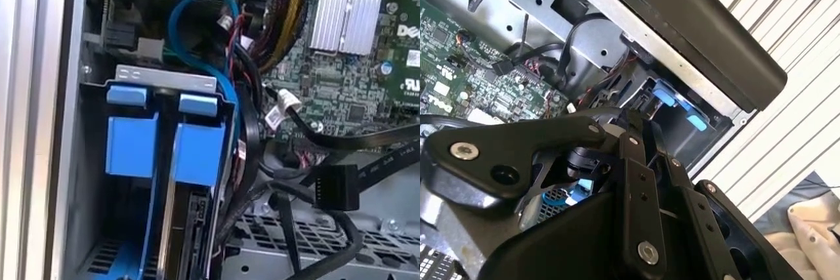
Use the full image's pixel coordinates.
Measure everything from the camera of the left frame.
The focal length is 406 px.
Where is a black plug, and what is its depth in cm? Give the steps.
Pixel: (337, 185)
Edge pixels: (336, 165), (338, 210)
Span in the image = sqrt((338 - 336)**2 + (210 - 165)**2) = 45 px
Actual span ~ 1.4 cm
Distance from the camera = focal length * actual span / span in the image = 406 * 1.4 / 45 = 12.6 cm
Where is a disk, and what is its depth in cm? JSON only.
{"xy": [185, 220], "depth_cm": 19.2}
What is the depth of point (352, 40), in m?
0.287
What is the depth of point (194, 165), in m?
0.180
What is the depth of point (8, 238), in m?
0.353
